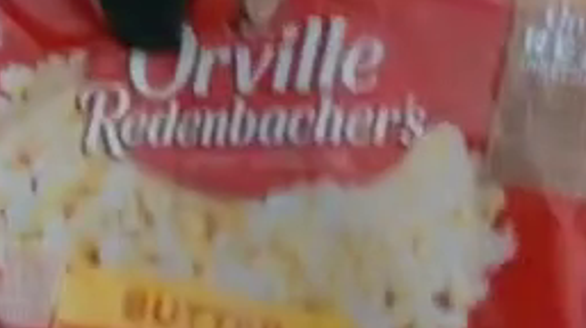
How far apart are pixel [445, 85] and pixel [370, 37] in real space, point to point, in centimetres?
Around 1.6 centimetres
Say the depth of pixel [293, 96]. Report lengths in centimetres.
Around 13.7 centimetres
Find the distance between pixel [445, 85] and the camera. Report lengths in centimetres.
Around 13.8 centimetres
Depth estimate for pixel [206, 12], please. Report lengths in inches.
Around 5.4 inches
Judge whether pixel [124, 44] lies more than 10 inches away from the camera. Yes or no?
No
